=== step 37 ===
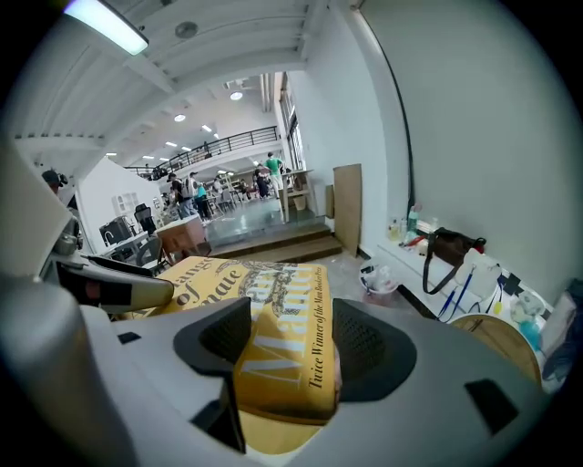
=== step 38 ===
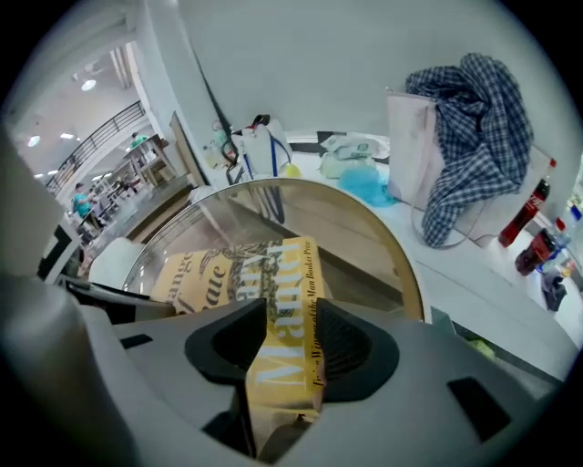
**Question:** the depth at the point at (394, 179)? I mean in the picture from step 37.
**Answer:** The camera is 0.85 meters from the point at (394, 179).

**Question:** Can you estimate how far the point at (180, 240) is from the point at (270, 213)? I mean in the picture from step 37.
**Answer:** Roughly 1.93 meters.

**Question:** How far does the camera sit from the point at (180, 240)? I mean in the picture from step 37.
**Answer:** Roughly 1.66 meters.

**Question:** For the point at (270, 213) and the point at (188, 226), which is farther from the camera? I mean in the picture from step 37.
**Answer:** The point at (270, 213) sits farther back.

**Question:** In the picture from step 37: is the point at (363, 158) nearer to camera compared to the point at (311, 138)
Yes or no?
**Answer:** Yes

